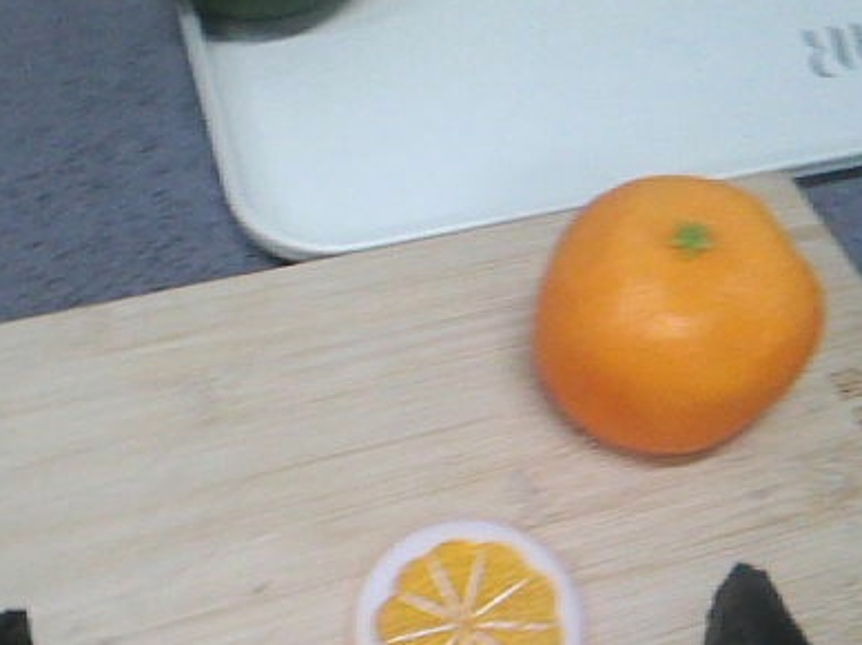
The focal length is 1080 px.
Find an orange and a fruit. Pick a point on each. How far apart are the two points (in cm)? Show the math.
Orange: at (679, 320), depth ≈ 26.9 cm
Fruit: at (466, 612), depth ≈ 27.1 cm
Offset across the image ≈ 9.0 cm
Depth offset = 27.1 - 26.9 = 0.2 cm
Distance = √(offset across the image² + depth offset²) = √(9.0² + 0.2²) = 9.0 cm
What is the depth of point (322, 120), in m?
0.398
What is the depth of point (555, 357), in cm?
28.9
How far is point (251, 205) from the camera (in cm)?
37.0
